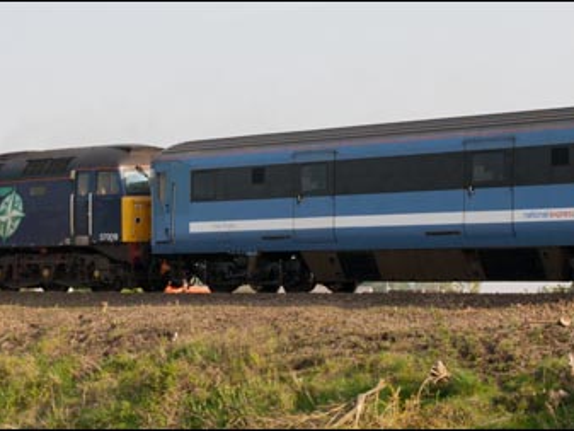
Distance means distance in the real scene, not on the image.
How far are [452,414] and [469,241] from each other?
30.8 feet

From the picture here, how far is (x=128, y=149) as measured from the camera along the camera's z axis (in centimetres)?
3090

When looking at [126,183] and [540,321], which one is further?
[126,183]

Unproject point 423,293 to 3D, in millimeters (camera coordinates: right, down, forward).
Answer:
(2301, 1323, 22749)

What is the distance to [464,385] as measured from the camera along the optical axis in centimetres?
1469

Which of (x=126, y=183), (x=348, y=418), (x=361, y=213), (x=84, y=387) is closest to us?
(x=348, y=418)

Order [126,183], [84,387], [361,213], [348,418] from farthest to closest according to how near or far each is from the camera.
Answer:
[126,183] → [361,213] → [84,387] → [348,418]

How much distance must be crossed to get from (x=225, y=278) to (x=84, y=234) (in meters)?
4.24

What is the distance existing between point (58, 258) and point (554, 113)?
13.4 meters

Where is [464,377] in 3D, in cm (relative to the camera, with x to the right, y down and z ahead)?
(195, 178, 1480)

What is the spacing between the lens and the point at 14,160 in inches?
1294

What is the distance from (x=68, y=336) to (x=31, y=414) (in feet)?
9.85

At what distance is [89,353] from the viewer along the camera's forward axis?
18.2 metres

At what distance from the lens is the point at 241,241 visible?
26716 millimetres

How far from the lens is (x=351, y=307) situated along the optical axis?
20.4 metres

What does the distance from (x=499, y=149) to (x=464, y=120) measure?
3.89 feet

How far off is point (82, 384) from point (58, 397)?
36 centimetres

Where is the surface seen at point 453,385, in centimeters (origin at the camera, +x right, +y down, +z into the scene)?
(183, 187, 1478)

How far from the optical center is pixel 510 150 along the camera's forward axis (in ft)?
74.8

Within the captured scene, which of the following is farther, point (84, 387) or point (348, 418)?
point (84, 387)

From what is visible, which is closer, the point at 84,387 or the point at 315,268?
the point at 84,387

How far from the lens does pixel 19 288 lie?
32603 mm

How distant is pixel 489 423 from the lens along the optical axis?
1392 cm
